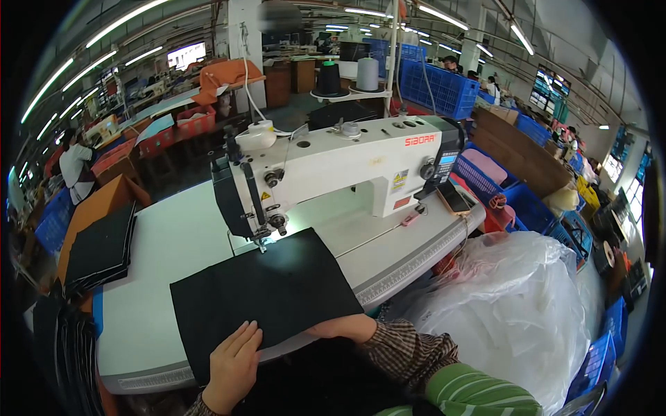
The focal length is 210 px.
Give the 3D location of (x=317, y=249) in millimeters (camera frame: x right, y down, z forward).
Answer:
(-34, 69, 423)

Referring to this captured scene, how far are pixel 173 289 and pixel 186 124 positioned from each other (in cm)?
163.5

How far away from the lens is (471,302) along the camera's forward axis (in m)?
0.507

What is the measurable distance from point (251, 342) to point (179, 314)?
7.46 inches

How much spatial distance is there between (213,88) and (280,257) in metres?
2.059

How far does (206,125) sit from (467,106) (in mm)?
2332

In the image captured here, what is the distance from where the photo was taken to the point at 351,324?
290mm

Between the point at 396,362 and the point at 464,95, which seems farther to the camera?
the point at 464,95

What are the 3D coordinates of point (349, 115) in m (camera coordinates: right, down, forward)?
(0.112, -0.741, 1.464)

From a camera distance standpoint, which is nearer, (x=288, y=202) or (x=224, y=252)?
(x=288, y=202)

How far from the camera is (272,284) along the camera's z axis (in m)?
0.340

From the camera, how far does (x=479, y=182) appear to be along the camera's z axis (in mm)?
1455

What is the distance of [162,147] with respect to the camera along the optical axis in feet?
4.607

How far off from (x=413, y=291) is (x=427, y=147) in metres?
0.477

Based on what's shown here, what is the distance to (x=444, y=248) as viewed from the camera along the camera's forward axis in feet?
1.560

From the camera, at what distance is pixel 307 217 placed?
523mm

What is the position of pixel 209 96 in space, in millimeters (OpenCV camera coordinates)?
(-1195, -1139, 1553)

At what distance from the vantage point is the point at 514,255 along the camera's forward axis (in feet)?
1.612

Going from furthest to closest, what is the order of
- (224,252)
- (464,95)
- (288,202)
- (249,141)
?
(464,95)
(224,252)
(288,202)
(249,141)

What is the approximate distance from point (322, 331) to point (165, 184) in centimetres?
194.2

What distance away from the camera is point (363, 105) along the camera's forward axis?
4.200 ft

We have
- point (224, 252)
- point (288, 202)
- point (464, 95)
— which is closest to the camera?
point (288, 202)
